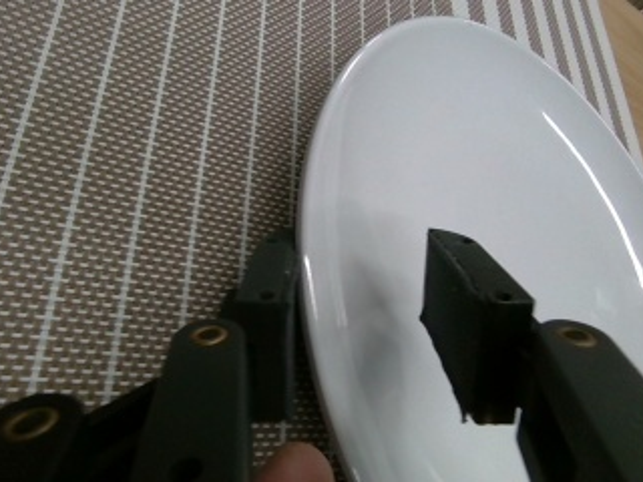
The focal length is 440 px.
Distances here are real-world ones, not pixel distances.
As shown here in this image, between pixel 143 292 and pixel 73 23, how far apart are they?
0.225 ft

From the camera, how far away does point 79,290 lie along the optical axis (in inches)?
3.51

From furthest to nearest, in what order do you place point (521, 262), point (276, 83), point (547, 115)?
point (547, 115)
point (521, 262)
point (276, 83)

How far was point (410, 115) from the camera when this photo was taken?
13.5cm

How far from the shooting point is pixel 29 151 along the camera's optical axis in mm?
92

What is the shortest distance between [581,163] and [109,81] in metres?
0.19

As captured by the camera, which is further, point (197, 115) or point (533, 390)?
point (197, 115)

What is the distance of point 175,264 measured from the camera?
100mm

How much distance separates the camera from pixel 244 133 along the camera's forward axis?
0.394 feet

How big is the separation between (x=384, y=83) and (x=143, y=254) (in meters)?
0.08

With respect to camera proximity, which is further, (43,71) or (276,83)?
(276,83)

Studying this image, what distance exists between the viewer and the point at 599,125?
0.649ft

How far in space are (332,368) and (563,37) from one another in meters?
0.26

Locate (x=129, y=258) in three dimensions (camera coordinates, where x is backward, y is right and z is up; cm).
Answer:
(-9.6, -4.2, -0.4)

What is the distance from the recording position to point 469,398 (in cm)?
7.4

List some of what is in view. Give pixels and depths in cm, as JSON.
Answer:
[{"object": "plate", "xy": [503, 171], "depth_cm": 16.9}]

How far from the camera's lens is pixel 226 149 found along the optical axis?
11.6 centimetres

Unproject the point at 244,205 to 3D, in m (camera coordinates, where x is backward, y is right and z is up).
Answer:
(-0.114, -0.020, 0.009)
